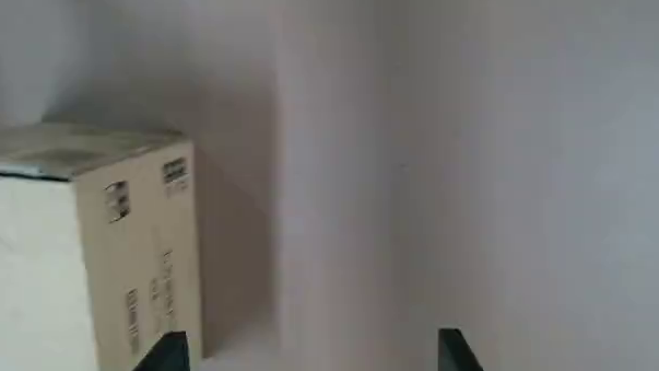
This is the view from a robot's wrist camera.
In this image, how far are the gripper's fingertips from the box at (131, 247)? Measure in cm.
35.1 cm

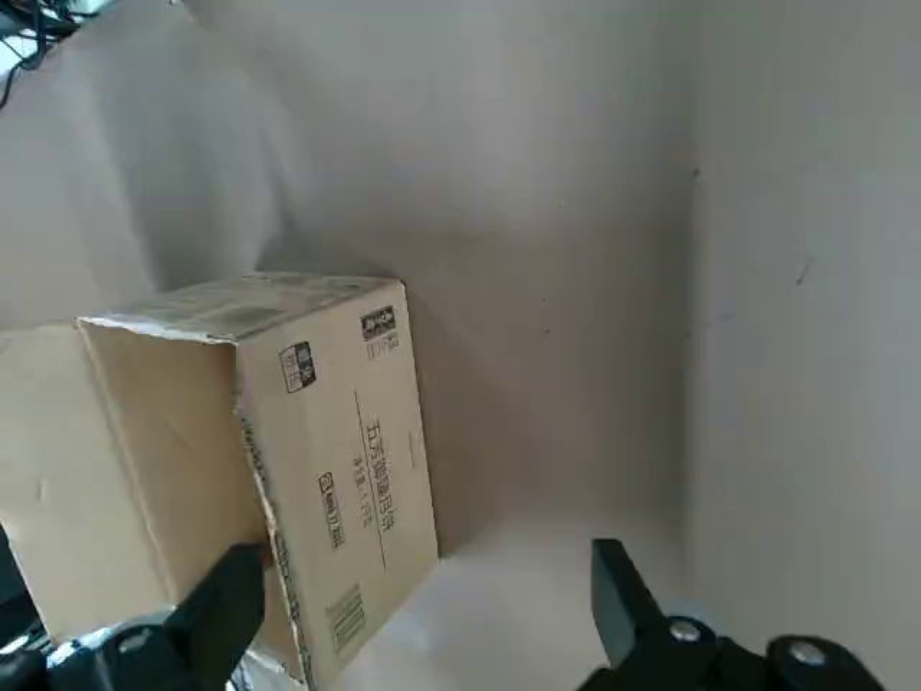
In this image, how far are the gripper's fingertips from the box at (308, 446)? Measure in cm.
32.4 cm

